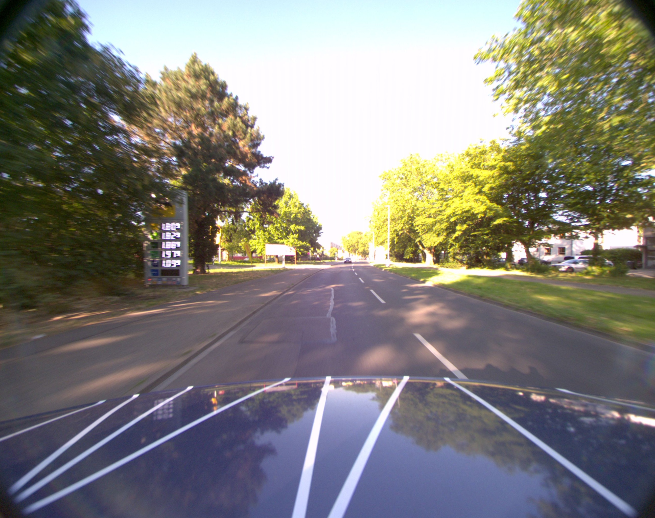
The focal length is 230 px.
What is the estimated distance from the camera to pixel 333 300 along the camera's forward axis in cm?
848

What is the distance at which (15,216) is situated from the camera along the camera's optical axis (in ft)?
17.4

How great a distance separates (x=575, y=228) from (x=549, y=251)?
28597 mm

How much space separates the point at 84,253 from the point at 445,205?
29167 millimetres

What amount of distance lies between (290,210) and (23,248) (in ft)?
97.4

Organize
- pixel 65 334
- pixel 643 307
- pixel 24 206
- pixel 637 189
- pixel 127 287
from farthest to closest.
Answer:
pixel 637 189
pixel 127 287
pixel 643 307
pixel 24 206
pixel 65 334

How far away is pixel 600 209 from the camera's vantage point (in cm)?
1653

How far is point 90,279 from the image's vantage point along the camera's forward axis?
25.3 feet

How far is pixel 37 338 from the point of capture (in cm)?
443

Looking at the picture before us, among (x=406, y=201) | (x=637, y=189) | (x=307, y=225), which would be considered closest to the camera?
(x=637, y=189)

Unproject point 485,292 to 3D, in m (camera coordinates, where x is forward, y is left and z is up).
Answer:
(8.62, -5.86, -1.17)

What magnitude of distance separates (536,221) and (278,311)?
2623 centimetres

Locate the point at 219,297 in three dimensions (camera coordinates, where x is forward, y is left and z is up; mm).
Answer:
(8978, 4258, -1380)

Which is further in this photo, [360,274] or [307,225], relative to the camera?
[307,225]

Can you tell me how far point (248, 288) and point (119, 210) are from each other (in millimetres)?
5704

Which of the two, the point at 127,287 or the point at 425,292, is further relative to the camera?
the point at 127,287

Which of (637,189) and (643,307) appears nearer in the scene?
(643,307)

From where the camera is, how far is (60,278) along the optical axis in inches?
249

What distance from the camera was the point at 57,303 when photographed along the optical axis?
20.5 feet

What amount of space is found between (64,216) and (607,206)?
31059 millimetres

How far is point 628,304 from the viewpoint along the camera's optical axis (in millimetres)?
6566

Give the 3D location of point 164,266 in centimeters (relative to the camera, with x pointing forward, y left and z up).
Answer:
(958, 682, -21)

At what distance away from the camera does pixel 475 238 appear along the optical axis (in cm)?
2953
